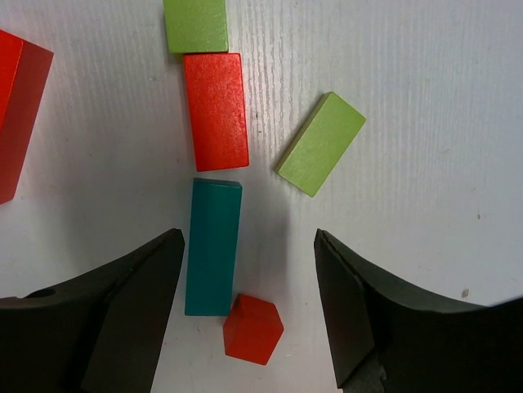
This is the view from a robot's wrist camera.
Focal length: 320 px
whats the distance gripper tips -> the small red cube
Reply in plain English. I'd put it at 6 cm.
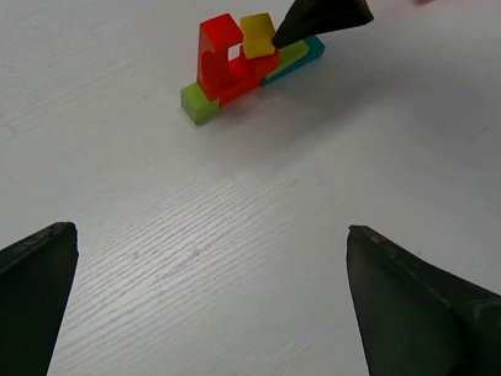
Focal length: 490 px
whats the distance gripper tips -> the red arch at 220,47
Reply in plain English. I'd put it at 24 cm.
